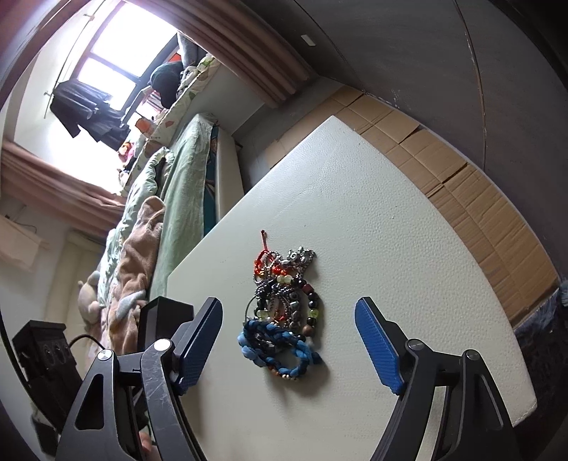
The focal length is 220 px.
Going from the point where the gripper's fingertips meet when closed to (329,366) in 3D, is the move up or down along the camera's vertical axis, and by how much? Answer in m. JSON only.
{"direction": "down", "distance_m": 0.056}

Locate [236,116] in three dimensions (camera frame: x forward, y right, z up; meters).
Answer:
(1.472, -0.395, 1.001)

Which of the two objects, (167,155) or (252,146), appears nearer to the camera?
(167,155)

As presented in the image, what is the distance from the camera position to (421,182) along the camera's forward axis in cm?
56.8

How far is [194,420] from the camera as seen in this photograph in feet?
0.69

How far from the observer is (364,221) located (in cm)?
17.1

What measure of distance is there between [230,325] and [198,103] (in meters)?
1.66

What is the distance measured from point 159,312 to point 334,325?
0.24m

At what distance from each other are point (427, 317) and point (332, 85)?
57.68 inches

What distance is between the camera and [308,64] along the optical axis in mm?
1196

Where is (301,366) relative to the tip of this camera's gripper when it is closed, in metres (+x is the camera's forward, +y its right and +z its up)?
(0.018, 0.010, -0.056)

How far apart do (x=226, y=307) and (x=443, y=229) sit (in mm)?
240

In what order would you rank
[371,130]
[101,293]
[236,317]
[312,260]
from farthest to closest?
1. [101,293]
2. [371,130]
3. [236,317]
4. [312,260]

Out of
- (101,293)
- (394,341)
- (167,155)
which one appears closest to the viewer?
(394,341)

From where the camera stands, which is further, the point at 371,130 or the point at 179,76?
the point at 179,76

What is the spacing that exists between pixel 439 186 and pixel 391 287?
1.896ft

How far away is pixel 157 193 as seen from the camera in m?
0.82

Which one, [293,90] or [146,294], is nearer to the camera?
[146,294]

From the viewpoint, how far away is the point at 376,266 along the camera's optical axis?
0.15 metres

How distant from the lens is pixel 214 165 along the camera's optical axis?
993 millimetres

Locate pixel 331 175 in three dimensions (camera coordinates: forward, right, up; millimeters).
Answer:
(214, 45, 71)

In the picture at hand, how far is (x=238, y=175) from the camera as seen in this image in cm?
111.2

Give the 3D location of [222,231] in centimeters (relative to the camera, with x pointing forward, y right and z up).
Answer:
(32.5, -9.9, 2.0)

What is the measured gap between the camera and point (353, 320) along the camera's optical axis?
148 mm

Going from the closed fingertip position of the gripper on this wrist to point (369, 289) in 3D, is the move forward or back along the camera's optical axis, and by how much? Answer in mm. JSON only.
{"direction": "forward", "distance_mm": 19}

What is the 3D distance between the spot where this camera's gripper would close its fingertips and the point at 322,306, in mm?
52

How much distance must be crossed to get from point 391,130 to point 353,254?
2.592 ft
